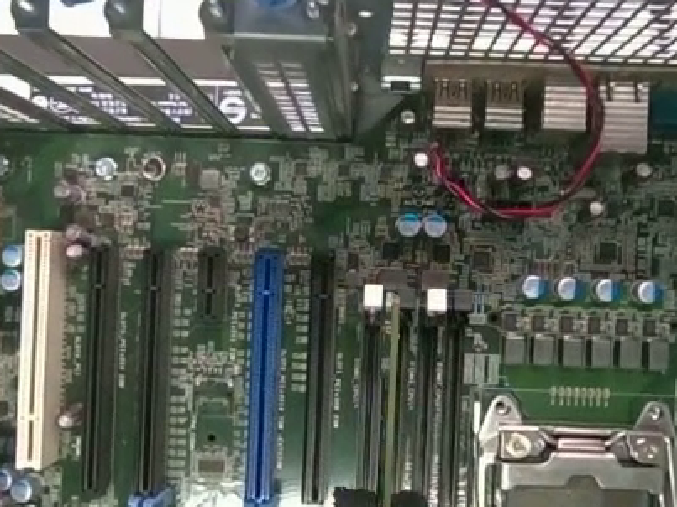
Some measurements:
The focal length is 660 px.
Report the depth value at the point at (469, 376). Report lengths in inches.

9.5in

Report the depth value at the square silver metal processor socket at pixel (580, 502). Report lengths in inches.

9.3in

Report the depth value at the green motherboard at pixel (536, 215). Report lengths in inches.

9.6in

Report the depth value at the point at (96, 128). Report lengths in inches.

9.7in

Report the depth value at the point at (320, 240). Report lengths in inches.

9.7in

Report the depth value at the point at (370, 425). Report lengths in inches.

9.5in

